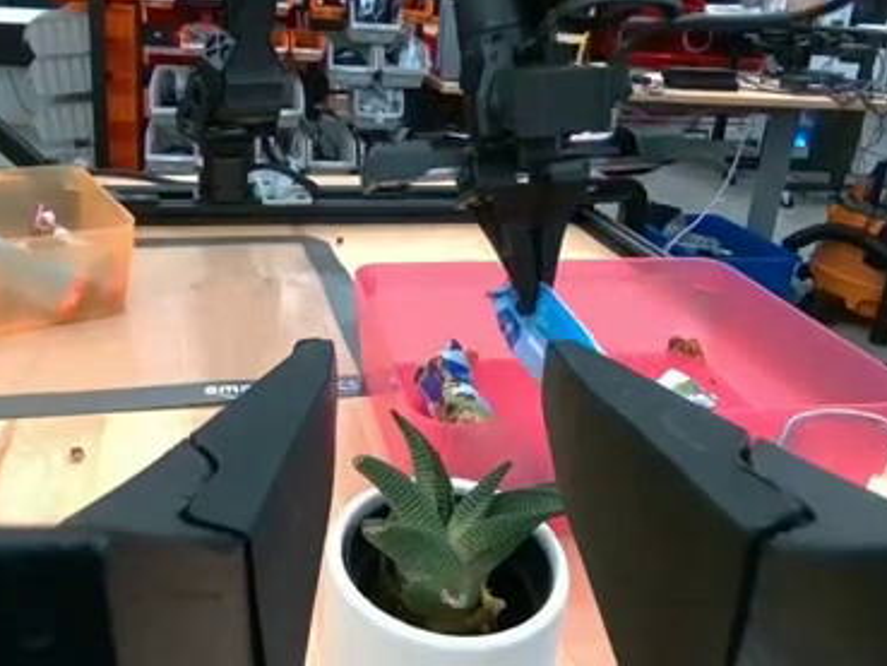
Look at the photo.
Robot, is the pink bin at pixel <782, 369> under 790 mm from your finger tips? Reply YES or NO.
YES.
